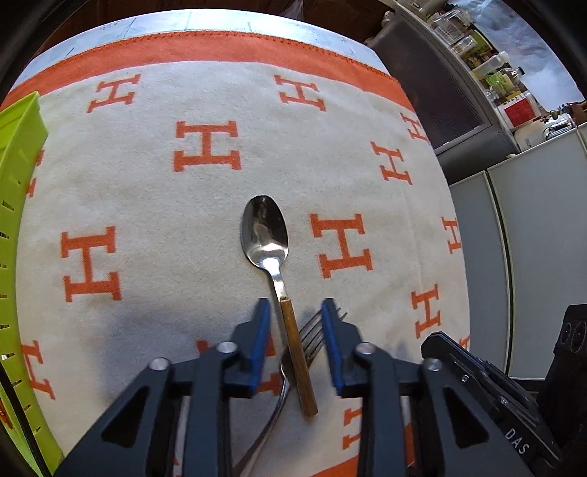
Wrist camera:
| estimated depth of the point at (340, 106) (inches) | 7.5 |
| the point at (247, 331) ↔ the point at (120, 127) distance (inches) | 6.6 |
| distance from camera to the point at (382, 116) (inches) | 8.5 |
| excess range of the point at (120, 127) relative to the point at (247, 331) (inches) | 0.9 |
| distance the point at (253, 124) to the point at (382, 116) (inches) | 6.4 |
